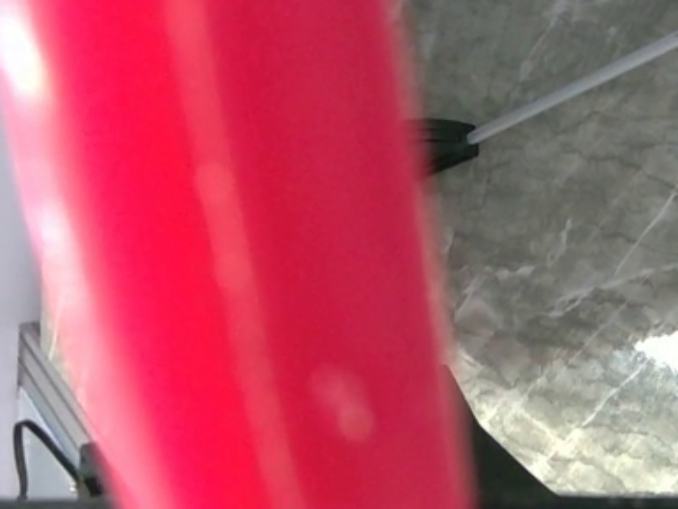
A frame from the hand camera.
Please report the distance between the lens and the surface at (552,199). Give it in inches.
9.8 in

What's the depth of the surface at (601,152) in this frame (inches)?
9.1 in

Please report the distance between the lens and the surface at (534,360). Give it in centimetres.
25.8 cm

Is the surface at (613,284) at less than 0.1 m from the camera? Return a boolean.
false

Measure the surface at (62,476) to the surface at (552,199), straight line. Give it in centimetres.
61.2 cm

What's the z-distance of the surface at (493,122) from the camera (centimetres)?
26.8 cm

